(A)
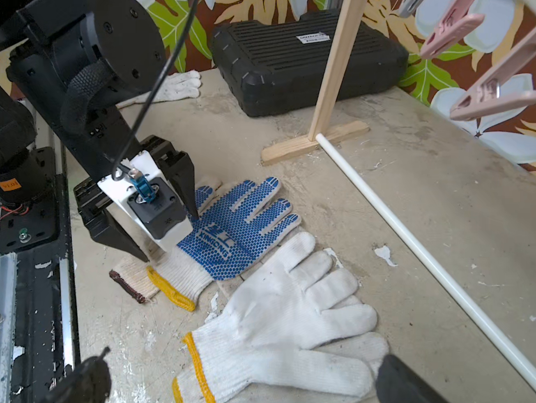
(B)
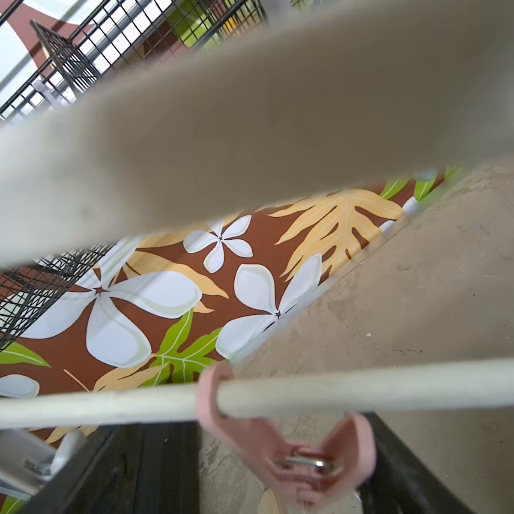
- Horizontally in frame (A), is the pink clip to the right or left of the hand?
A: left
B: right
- B: right
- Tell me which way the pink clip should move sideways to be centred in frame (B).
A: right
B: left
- B: left
